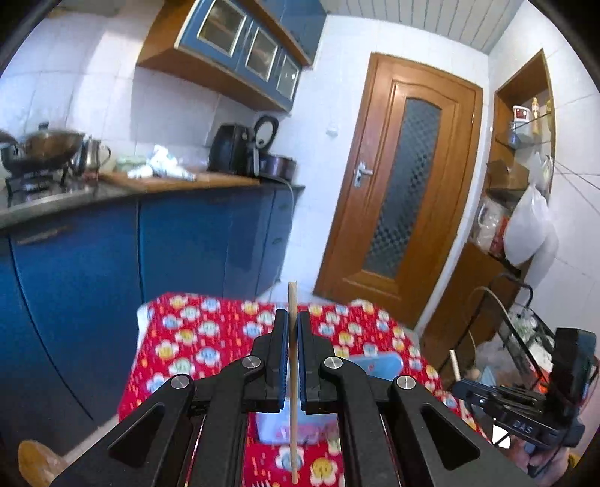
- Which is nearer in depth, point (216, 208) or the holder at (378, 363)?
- the holder at (378, 363)
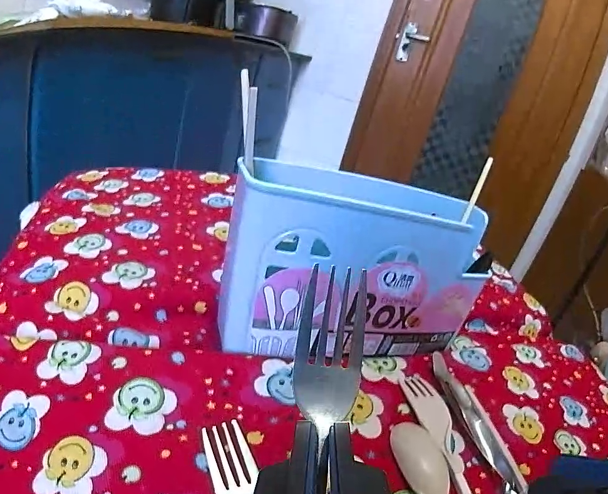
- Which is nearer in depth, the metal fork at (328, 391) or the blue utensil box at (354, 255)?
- the metal fork
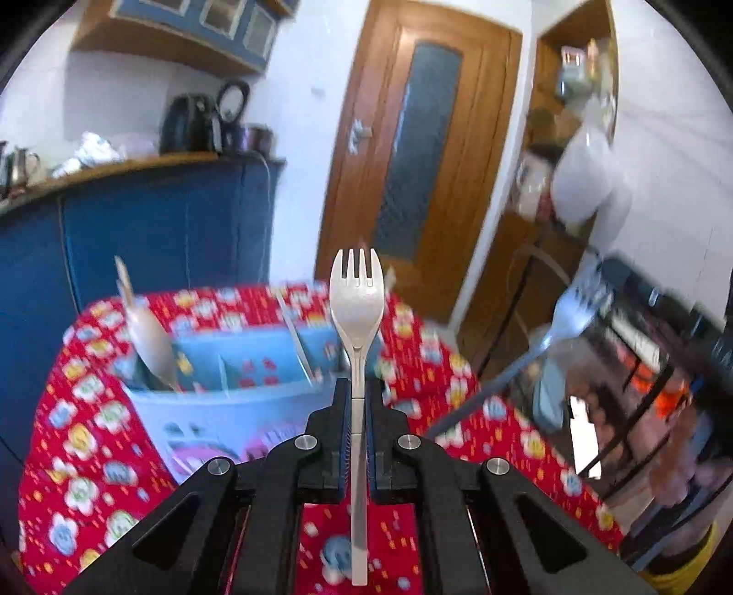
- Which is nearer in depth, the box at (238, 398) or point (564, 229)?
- the box at (238, 398)
